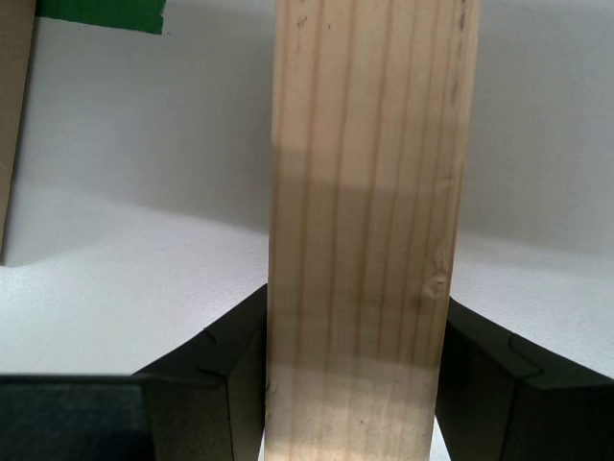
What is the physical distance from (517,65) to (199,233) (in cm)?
12.7

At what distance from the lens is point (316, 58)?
68 millimetres

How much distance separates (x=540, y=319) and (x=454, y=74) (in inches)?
4.30

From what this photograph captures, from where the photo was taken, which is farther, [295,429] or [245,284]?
[245,284]

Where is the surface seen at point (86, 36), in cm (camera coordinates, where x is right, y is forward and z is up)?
(-8.2, 13.6, 7.2)

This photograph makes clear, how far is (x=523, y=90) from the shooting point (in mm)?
123

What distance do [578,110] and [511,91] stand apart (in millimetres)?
23

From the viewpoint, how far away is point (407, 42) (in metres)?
0.07

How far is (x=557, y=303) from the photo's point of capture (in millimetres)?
134

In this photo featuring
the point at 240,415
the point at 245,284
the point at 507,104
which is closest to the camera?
the point at 240,415

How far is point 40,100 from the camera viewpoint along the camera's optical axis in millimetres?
142

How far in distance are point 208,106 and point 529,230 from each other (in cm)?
12.3

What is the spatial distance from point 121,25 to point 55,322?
0.401 ft

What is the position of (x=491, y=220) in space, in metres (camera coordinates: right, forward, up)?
(0.064, 0.132, 0.004)

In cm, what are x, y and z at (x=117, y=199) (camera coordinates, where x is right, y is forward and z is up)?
(-7.6, 14.5, 1.3)

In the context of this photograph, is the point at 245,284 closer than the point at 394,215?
No

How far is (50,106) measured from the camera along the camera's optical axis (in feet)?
0.47

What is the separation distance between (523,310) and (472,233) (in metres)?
0.04

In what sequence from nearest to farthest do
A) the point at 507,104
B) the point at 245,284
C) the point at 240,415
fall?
the point at 240,415 → the point at 507,104 → the point at 245,284

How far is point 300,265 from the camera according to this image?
0.246ft

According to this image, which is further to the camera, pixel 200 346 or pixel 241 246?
pixel 241 246

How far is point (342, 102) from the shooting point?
0.07 m

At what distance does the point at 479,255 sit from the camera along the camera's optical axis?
135 mm
